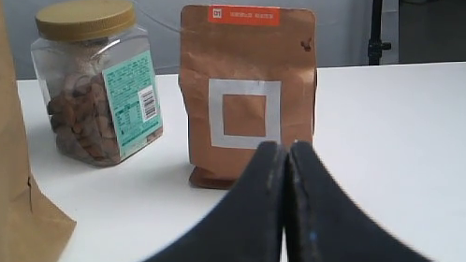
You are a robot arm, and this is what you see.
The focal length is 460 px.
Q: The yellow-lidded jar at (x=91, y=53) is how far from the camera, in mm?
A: 471 mm.
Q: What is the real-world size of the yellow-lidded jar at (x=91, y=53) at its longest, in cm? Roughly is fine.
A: 19 cm.
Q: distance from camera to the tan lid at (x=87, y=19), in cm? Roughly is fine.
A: 46 cm.
